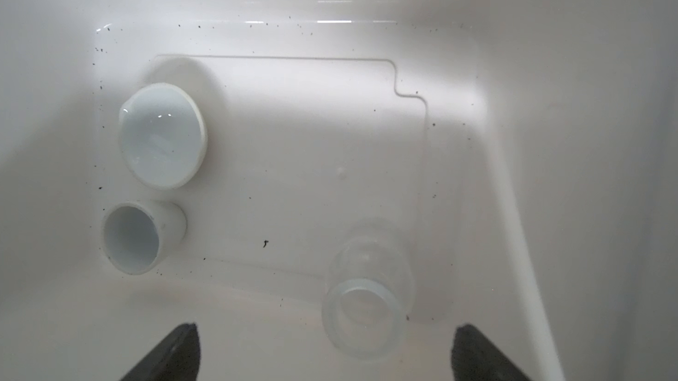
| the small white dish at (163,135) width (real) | 6.0 cm |
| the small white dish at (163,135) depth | 20.6 cm |
